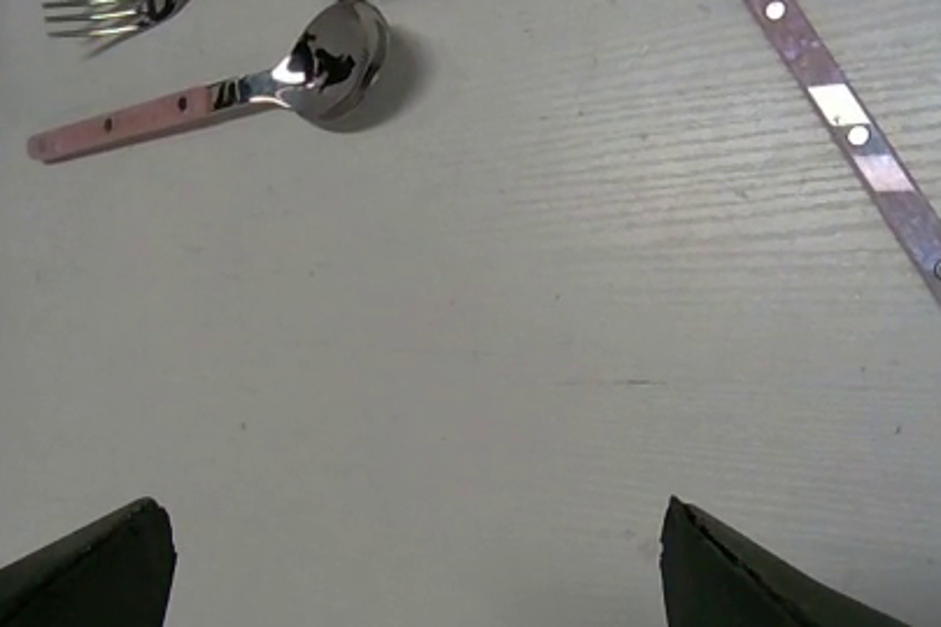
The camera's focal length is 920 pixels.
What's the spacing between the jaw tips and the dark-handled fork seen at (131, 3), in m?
0.348 metres
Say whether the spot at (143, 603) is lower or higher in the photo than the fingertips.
lower
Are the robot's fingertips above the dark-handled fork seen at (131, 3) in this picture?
no
